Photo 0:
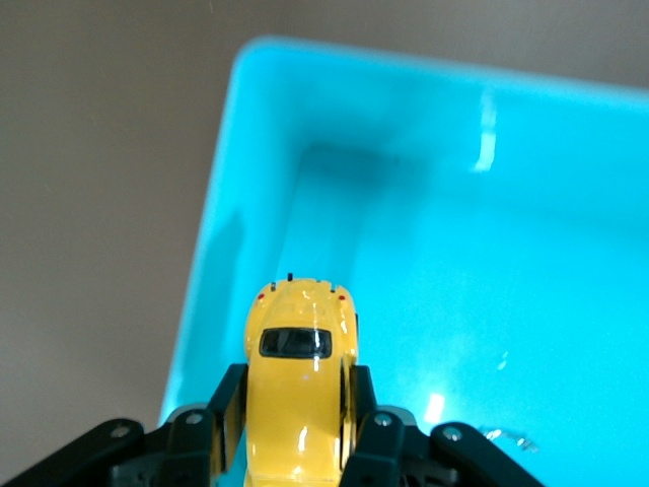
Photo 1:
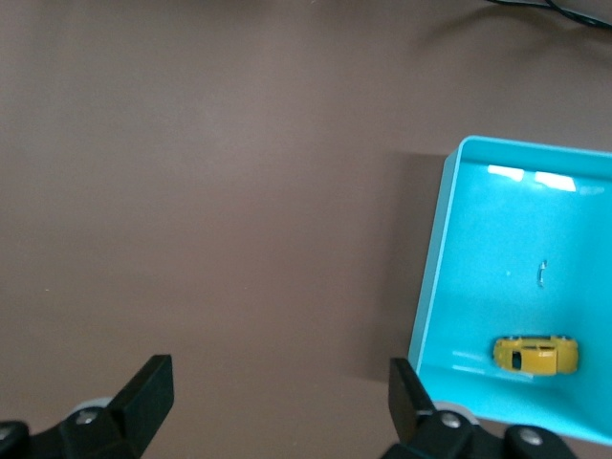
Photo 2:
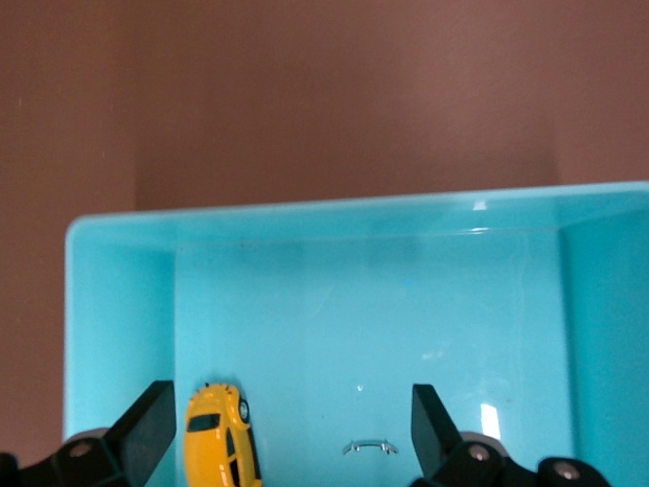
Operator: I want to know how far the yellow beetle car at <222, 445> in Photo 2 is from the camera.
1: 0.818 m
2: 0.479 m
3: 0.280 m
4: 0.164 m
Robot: 3
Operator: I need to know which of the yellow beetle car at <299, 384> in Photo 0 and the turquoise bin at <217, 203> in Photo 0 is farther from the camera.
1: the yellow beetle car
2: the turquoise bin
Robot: 2
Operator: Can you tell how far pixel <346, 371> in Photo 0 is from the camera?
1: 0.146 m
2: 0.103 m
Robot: 1
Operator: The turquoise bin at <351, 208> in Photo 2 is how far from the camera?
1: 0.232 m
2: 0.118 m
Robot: 1
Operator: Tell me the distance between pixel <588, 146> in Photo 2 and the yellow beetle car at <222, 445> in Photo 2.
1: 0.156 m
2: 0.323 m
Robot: 2
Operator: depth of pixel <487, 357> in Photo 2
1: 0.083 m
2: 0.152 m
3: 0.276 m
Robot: 3
